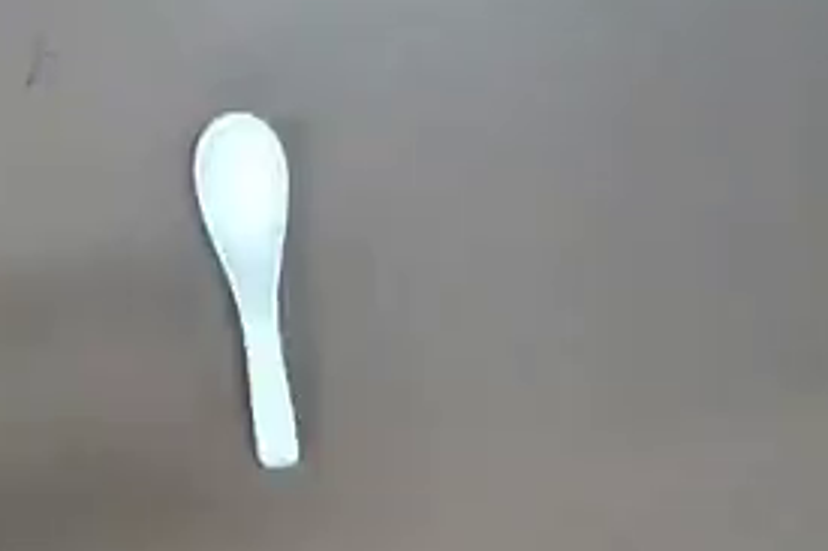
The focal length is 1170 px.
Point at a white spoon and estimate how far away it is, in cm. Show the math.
Location: (236, 158)
Edge pixels: (238, 112), (251, 416)
Size in pixels = √((251 - 238)² + (416 - 112)²) = 304 px
Actual size ≈ 12.4 cm
Distance = focal length × actual size / size in pixels = 1170 × 12.4 / 304 = 47.7 cm
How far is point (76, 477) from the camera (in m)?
0.491
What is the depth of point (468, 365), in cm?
48.3
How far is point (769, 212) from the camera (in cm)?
47.2
